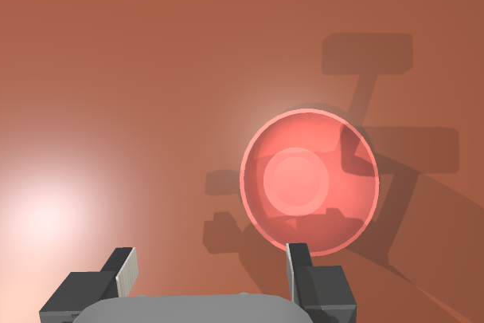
1. What's the image-vertical offset of the spot at pixel (376, 25) from the gripper's line in the wrist camera?
[A] up: 117 mm
[B] down: 117 mm
A
2. Find the left/right offset of the spot at pixel (376, 25) relative to the tips of the gripper.
[A] right: 142 mm
[B] left: 142 mm
A
3. teleop check: sideways distance from claw to the bowl at (309, 181)?
[A] right: 69 mm
[B] left: 69 mm
A
4. the depth at the bowl at (309, 181)?
[A] 311 mm
[B] 481 mm
[C] 201 mm
A
5. Side of the spot at pixel (82, 3) with respect to the end effector: left or right?
[A] left
[B] right
A
6. Is the gripper going to be short of the spot at pixel (82, 3) even after moving 140 mm in the direction it points?
[A] Yes
[B] No
A
7. how far forward must the claw go to be level with the spot at pixel (376, 25)
[A] 125 mm
[B] 217 mm
B
